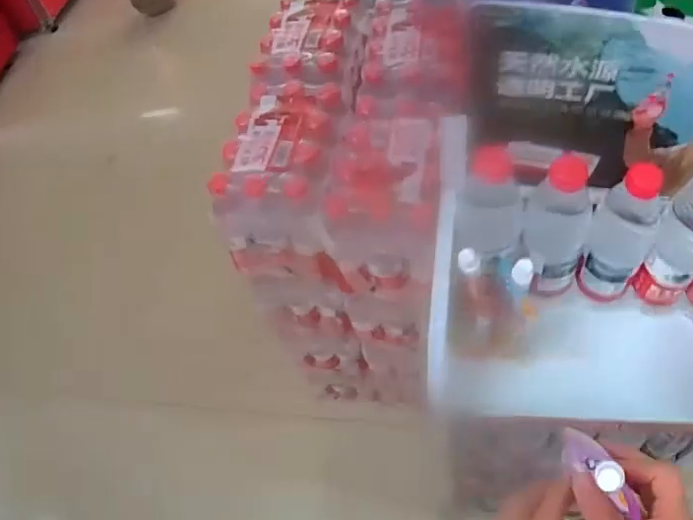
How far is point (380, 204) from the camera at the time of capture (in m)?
0.764

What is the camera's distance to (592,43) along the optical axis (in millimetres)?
408

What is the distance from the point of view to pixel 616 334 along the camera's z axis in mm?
630

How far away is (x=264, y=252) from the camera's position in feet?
3.078

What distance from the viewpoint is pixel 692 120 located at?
0.444 metres

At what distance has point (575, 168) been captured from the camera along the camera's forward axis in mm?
477

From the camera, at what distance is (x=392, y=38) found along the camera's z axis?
96.1cm

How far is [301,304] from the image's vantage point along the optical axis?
1.135 m
